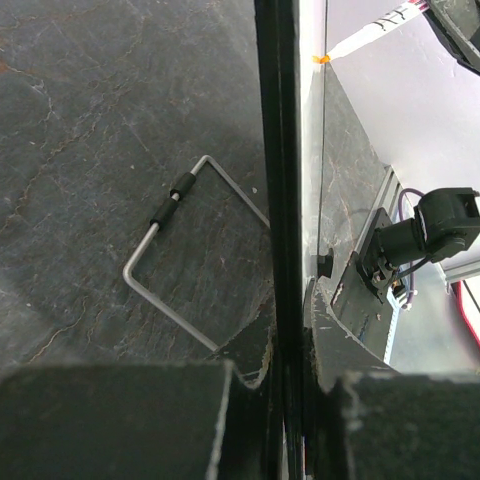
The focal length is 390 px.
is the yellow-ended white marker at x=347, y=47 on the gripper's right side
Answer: Yes
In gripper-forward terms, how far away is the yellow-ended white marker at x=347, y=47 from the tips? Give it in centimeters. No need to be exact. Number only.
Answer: 17
